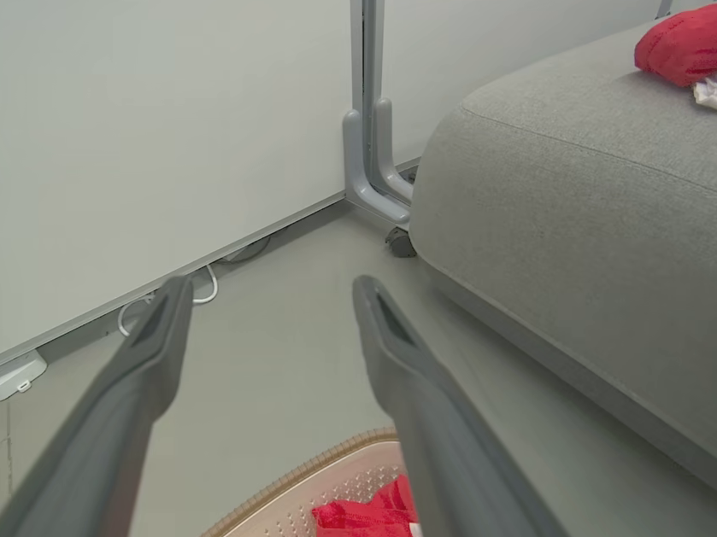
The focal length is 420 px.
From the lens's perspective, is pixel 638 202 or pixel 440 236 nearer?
pixel 638 202

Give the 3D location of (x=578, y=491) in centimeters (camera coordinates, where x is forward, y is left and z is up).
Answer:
(52.4, -25.1, -25.7)

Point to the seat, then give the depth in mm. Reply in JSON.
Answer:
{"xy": [634, 248], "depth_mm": 411}

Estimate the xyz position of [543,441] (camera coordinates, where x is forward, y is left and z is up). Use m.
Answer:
(0.569, -0.230, -0.218)

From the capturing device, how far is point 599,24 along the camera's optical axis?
119.3 centimetres

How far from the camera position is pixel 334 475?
1.302 ft

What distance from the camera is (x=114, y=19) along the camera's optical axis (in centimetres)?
45.8

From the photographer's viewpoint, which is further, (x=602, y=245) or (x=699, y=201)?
(x=602, y=245)

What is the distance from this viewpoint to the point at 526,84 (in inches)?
20.76

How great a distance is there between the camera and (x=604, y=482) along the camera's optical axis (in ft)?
1.740

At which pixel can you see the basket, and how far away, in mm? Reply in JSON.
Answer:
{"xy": [285, 520], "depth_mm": 380}

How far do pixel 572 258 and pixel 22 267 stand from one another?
2.285 ft

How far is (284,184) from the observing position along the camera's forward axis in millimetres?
768

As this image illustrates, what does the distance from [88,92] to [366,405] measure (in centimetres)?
56.4

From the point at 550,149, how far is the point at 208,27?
45.9cm

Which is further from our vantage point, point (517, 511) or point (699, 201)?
point (699, 201)

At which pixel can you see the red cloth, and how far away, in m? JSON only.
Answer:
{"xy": [361, 536], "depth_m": 0.364}

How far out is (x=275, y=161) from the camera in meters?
0.731

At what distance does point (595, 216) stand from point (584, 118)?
4.13 inches

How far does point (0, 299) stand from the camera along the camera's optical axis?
52.3 centimetres
